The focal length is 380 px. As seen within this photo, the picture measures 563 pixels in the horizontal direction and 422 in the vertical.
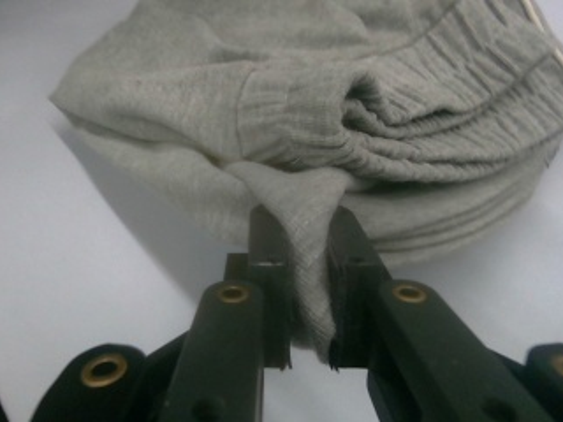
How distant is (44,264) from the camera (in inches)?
6.63

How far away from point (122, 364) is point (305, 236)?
0.159 ft

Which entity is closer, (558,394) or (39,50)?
(558,394)

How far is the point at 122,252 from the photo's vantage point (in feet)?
0.572

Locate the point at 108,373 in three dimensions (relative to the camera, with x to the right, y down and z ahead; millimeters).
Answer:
(-27, 26, 58)

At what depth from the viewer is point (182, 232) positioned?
18.1 centimetres

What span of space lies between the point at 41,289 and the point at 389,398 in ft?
0.515

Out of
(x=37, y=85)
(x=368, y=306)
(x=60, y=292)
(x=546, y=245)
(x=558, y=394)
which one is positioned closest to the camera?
(x=558, y=394)

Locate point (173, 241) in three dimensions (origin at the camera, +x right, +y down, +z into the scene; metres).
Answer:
(-0.052, 0.015, 0.179)

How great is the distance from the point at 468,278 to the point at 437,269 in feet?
0.047

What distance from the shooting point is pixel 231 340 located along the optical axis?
60 millimetres

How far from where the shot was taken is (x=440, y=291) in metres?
0.176

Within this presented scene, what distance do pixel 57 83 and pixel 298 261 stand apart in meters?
0.216

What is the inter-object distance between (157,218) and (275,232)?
109 millimetres

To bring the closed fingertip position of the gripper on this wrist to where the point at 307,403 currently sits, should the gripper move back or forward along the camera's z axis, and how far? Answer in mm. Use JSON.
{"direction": "forward", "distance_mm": 36}

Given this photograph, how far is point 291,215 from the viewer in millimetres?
95

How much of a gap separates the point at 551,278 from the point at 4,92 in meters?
0.311

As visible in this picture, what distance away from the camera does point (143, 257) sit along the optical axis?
0.174m

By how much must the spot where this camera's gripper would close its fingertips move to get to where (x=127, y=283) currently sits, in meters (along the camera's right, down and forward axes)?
(-0.071, 0.024, 0.054)

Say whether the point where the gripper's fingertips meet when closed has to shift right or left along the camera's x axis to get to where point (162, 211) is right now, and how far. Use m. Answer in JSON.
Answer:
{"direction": "left", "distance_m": 0.061}

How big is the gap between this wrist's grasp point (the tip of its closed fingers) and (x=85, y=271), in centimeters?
10.9

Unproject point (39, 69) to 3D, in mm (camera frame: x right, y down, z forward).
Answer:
(-153, -90, 231)

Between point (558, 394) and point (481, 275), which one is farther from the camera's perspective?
point (481, 275)

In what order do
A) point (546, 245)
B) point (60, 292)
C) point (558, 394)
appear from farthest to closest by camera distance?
point (546, 245) > point (60, 292) > point (558, 394)

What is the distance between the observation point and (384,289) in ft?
0.243

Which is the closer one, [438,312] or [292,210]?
[438,312]

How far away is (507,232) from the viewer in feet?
0.633
